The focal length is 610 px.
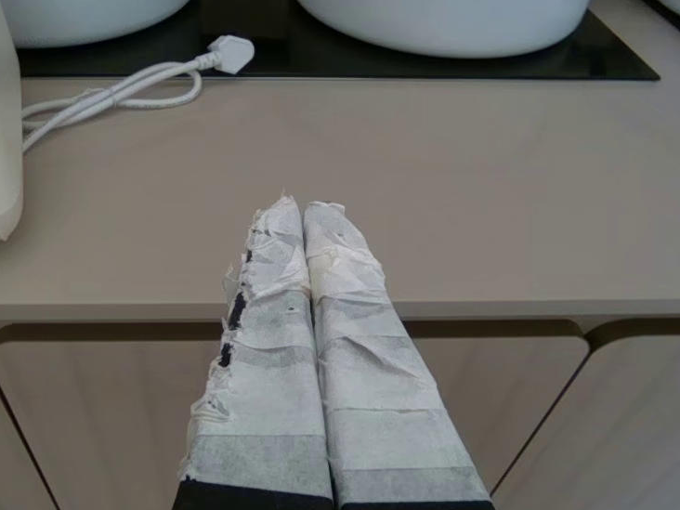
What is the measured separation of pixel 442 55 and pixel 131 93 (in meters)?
0.295

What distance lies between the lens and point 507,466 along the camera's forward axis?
1.829 ft

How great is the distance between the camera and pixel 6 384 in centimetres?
39.2

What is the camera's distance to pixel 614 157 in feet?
1.722

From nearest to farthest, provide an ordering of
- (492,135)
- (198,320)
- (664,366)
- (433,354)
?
1. (198,320)
2. (433,354)
3. (664,366)
4. (492,135)

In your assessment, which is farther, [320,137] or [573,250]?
[320,137]

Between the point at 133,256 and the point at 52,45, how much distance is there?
292 millimetres

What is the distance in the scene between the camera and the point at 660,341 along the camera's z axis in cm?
44.3

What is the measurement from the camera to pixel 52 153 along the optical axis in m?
0.446

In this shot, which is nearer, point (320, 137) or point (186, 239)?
point (186, 239)

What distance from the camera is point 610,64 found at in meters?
0.640

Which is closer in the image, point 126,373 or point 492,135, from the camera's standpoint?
point 126,373

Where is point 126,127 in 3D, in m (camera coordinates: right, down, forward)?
(-0.175, -0.104, 0.479)

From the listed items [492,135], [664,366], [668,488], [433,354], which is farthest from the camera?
[668,488]

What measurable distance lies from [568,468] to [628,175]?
26.1cm

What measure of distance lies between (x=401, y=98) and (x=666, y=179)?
21.8cm

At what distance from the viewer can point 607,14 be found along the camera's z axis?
730mm

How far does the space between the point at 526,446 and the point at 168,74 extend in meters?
0.435

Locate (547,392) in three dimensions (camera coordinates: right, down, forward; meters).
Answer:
(0.151, 0.102, 0.473)

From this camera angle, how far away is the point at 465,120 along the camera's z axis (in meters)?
0.540

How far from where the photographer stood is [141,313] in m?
0.361

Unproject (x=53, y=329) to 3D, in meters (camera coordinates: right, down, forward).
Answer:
(-0.184, 0.048, 0.369)

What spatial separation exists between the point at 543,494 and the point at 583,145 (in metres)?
0.328
